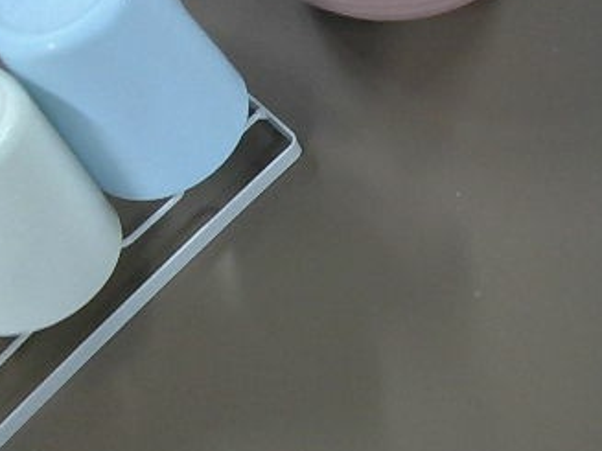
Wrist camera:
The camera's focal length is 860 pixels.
- Give me the range from the camera to point (x=172, y=219). I need it in cm. Answer in a sentence.
- Relative to the camera, point (x=172, y=219) sits at a depth of 44.1 cm.
- I'd like the distance from the camera to point (x=396, y=310). I need it in cm. Answer in a sentence.
- From where the picture was taken, point (x=396, y=310) is about 40.3 cm away.
- between point (x=126, y=37) and point (x=428, y=96) which is further from camera
Answer in a sentence.
- Of point (x=126, y=37) and point (x=428, y=96), the one sitting further away is point (x=428, y=96).
- How far is point (x=444, y=253) from me, looking through this camera? I need it in cm. Answer in a sentence.
- Along the camera's viewing axis, point (x=444, y=253) is 40.8 cm out.
- Tell me the distance between the camera and point (x=490, y=126). I need it in cm. Answer in a sentence.
- Looking through the camera, point (x=490, y=126) is about 42.6 cm away.
